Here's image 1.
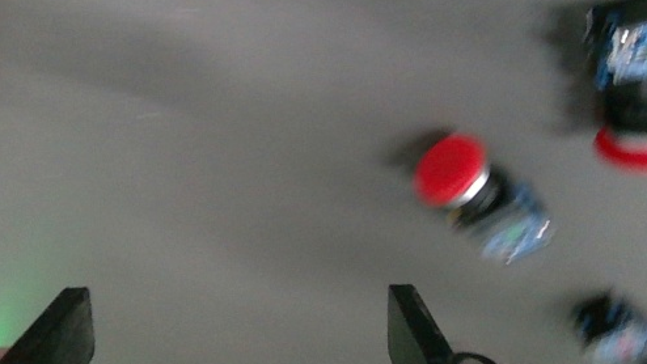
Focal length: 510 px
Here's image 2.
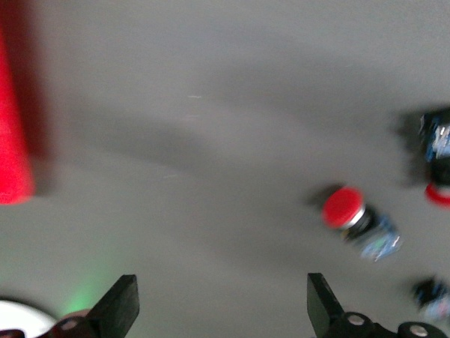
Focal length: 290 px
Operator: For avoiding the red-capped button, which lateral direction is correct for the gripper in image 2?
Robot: left
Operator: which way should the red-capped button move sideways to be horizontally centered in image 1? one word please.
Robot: left
